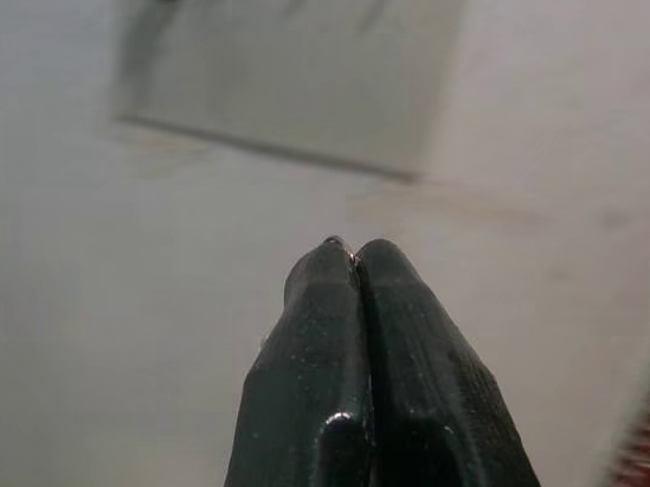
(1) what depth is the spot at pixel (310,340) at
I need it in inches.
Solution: 2.5
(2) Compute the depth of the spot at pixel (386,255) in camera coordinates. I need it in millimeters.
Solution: 89
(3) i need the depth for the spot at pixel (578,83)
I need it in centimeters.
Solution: 40.4
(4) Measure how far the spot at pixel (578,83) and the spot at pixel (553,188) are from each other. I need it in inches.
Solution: 3.5
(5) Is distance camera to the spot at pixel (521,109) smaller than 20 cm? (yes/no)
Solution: no
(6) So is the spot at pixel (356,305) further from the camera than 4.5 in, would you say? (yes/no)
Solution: no
